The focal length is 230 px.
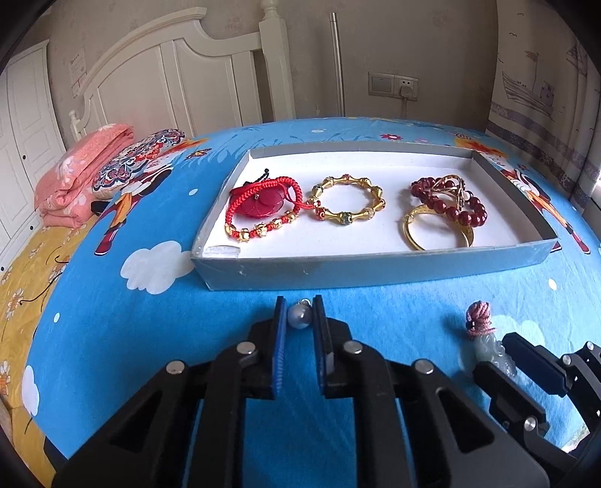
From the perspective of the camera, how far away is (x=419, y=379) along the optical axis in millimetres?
58

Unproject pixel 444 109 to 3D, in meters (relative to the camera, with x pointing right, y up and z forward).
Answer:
(0.525, 0.497, 0.605)

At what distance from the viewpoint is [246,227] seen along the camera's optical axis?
0.622 ft

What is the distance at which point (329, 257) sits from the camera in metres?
0.121

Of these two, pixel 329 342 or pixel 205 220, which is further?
pixel 205 220

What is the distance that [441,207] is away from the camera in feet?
0.515

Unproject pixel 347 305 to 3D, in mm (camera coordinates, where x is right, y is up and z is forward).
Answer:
(29, -35, 134)

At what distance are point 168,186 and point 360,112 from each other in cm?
70.5

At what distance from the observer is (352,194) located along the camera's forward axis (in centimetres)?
21.1

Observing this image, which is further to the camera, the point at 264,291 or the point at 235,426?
the point at 264,291

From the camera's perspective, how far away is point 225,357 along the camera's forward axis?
0.070 meters

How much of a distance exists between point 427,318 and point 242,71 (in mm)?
884

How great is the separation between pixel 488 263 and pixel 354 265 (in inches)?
4.07

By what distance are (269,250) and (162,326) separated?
0.316 ft

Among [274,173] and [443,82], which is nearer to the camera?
[274,173]

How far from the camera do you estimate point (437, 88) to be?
55.9 cm

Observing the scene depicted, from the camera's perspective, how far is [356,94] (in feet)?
2.174

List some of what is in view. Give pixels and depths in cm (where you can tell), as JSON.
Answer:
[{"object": "dark red bead bracelet", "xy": [450, 202]}, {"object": "gold bamboo-link bangle", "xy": [348, 204]}, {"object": "blue bedsheet", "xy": [113, 300], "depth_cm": 14.9}, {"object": "grey tray", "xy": [375, 268], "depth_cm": 12.6}, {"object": "red braided bracelet", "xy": [263, 206]}, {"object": "silver-grey pearl", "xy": [299, 314], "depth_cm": 11.7}]
